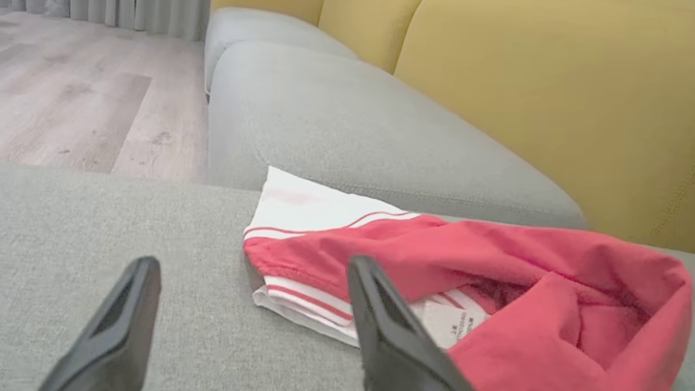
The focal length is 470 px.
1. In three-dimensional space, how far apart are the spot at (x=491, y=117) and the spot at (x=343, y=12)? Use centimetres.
141.3
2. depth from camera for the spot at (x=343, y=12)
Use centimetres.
234.9
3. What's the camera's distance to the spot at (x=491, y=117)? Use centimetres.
116.6
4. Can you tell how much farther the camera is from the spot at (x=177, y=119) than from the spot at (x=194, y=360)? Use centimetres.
150.1
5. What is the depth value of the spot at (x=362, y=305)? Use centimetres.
9.5
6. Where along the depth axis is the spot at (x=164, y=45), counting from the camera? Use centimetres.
299.3
